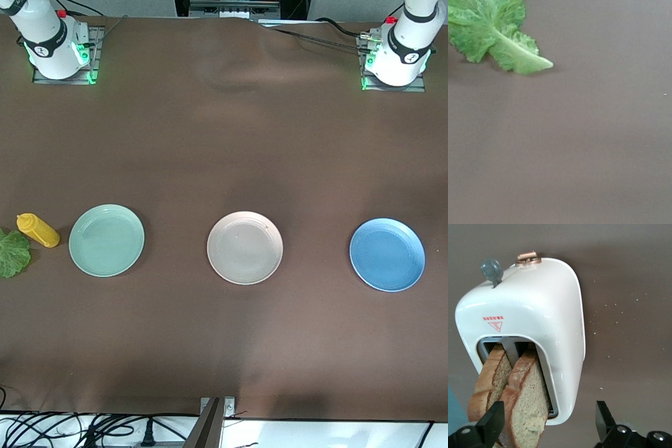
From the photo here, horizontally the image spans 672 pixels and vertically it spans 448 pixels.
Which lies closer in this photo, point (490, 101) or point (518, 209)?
point (490, 101)

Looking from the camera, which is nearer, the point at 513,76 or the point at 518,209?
the point at 513,76

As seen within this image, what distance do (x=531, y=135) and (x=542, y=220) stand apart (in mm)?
139

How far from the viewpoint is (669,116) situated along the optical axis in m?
0.652

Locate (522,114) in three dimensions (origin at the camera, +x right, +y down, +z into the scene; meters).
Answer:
(-0.056, 0.004, 0.604)

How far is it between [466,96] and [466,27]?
9.8 cm

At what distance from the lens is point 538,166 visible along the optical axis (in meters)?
0.626

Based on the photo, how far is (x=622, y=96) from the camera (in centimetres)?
63.0

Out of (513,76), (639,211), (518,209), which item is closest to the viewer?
(513,76)

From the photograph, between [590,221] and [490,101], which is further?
[590,221]

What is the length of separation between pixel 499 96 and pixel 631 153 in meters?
0.219

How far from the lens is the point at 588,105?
0.622 meters

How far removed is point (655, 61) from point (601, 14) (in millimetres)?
104

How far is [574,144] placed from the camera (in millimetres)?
631

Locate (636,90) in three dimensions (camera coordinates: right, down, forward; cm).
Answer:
(10.6, -3.0, 63.3)

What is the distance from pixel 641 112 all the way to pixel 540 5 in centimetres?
21.5

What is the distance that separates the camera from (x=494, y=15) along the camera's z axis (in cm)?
54.2

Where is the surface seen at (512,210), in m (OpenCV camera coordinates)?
(-0.073, 0.153, 0.633)

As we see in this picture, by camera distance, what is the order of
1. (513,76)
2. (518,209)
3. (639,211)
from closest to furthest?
(513,76) → (518,209) → (639,211)

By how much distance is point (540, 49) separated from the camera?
59.0 centimetres

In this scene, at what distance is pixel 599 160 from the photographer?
0.645 meters

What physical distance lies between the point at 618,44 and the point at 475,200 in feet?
1.014

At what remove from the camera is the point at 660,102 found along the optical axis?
645mm
